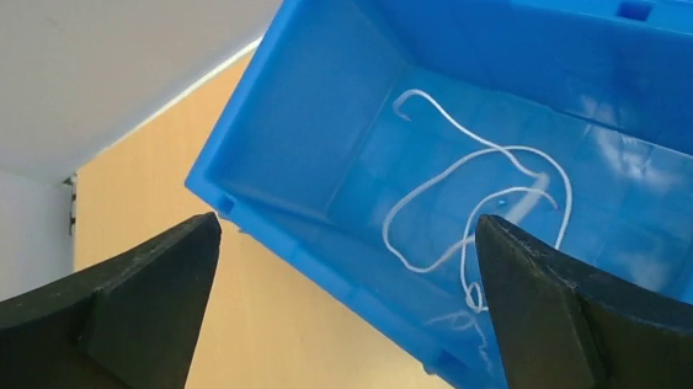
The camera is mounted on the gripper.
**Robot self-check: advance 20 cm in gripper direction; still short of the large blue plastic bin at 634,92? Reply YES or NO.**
NO

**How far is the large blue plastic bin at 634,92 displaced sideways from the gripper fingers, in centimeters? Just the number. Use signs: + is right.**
+12.6

